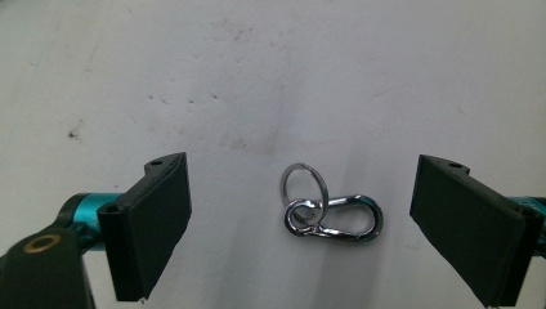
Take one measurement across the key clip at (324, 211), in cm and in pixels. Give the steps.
Physical size ≈ 5.1 cm
Edges: (281, 189), (373, 237)
Apparent size = √((373 - 281)² + (237 - 189)²) = 104 px
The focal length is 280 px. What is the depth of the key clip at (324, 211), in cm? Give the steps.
Distance = focal length · physical size / apparent size = 280 · 5.1 / 104 = 13.7 cm
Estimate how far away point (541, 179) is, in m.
0.138
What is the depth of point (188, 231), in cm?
14.7
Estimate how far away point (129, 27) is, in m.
0.174
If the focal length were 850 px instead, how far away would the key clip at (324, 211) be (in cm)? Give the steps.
Distance = focal length · physical size / apparent size = 850 · 5.1 / 104 = 41.7 cm
